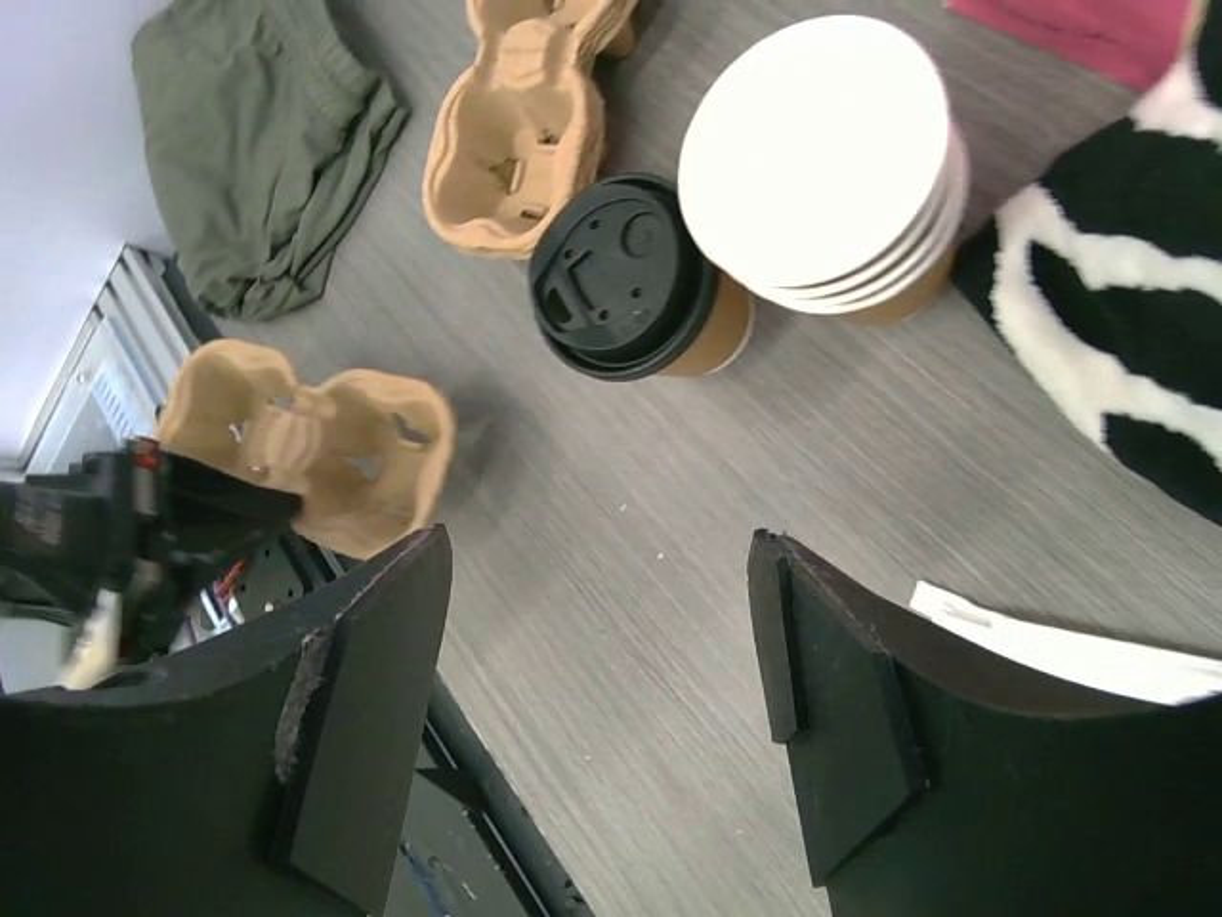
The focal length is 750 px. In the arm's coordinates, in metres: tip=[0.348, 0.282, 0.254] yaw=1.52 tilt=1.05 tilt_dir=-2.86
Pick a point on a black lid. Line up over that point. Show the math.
Black lid: pixel (621, 277)
Where the gripper would land: (852, 537)
Error right in the picture: about -0.068 m
Error up in the picture: about 0.106 m
Picture right, in the arm's axes = (cos(yaw), sin(yaw)) = (cos(1.52), sin(1.52)) = (0.051, 0.999)
Picture up, in the arm's axes = (-sin(yaw), cos(yaw)) = (-0.999, 0.051)
Move = error right * picture right + error up * picture up = -0.068 * (0.051, 0.999) + 0.106 * (-0.999, 0.051) = (-0.109, -0.063) m
Goal = tip + move = (0.348, 0.282) + (-0.109, -0.063) = (0.239, 0.219) m
Length of the move = sqrt((-0.109)^2 + (-0.063)^2) = 0.126 m
Lined up to begin with (within 0.02 m)? 0.126 >= 0.02, so no
